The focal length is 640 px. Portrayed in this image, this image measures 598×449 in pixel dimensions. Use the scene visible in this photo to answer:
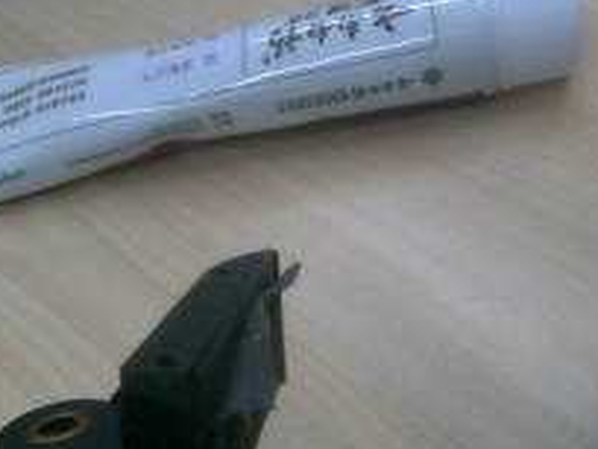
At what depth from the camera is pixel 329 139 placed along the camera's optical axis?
0.560 ft

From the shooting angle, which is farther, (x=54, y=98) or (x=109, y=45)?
(x=109, y=45)

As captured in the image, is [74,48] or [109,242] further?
[74,48]

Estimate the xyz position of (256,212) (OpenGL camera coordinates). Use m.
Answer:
(-0.010, 0.003, -0.166)

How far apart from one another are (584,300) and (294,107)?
7.9 cm

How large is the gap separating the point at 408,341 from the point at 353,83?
0.195 ft

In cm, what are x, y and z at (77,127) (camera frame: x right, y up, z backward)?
(-5.3, 2.4, -17.0)

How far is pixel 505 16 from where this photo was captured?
0.445ft

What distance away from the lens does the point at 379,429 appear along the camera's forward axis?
0.128 metres

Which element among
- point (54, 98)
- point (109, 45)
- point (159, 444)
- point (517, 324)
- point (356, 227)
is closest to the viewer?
point (159, 444)

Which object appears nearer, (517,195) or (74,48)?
(517,195)

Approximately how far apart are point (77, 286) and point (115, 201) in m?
0.025

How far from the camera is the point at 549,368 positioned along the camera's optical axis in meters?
0.122

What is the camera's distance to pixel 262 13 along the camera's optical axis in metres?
0.205

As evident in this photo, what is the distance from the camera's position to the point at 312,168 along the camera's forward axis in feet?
0.549

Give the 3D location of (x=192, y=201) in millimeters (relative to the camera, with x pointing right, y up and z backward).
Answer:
(-27, 6, -175)

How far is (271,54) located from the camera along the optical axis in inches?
5.92

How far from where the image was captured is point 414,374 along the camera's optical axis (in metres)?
0.131

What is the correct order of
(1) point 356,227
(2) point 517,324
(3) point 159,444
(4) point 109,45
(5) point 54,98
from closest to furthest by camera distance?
(3) point 159,444
(2) point 517,324
(1) point 356,227
(5) point 54,98
(4) point 109,45

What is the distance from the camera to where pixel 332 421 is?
0.432 feet

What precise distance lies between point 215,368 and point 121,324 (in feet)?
0.318

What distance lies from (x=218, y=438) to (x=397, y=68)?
0.320 feet

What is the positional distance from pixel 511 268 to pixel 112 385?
93mm
